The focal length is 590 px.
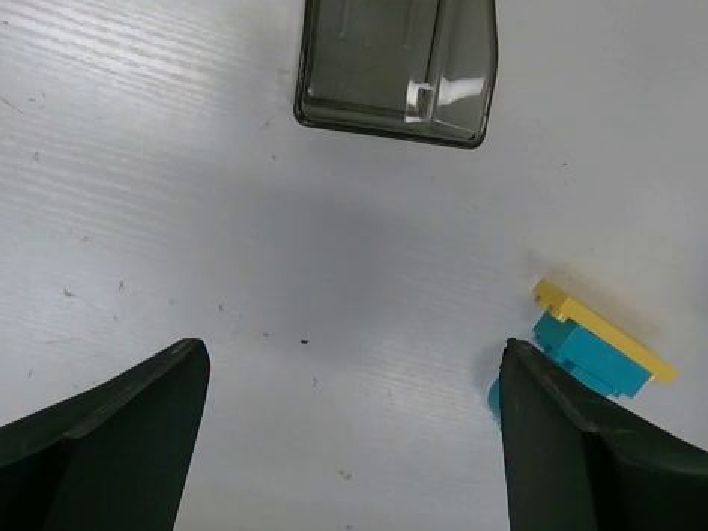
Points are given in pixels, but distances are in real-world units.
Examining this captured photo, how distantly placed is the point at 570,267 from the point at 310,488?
0.206 metres

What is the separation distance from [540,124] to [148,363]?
0.260 metres

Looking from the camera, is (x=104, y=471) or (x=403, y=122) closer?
(x=104, y=471)

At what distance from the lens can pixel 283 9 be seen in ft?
0.921

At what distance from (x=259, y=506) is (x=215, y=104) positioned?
0.768 feet

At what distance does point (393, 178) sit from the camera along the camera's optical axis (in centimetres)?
31.2

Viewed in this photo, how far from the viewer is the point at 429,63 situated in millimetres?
299

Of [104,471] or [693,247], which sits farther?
[693,247]

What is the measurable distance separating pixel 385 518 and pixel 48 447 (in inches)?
13.03

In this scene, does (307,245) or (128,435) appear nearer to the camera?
(128,435)

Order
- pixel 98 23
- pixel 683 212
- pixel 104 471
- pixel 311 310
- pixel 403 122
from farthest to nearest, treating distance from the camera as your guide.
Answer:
pixel 683 212 > pixel 311 310 > pixel 403 122 > pixel 98 23 > pixel 104 471

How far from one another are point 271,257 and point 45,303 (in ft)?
0.381

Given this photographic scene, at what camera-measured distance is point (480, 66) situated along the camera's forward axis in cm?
30.4

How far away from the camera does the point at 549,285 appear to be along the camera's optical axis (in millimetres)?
340

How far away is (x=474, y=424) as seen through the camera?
1.197 ft

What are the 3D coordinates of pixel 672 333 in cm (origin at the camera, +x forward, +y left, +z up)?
(37.2, -20.4, -4.3)

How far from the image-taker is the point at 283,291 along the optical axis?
1.046ft

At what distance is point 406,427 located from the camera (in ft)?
1.171

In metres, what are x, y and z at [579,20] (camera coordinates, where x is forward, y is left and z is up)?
(0.307, -0.116, 0.126)

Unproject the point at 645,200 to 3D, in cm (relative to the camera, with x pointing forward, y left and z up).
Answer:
(34.2, -17.0, 3.7)

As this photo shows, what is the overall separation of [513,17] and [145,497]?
282 mm

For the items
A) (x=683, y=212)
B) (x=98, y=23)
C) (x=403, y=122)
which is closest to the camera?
(x=98, y=23)

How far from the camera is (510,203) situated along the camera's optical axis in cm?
32.8
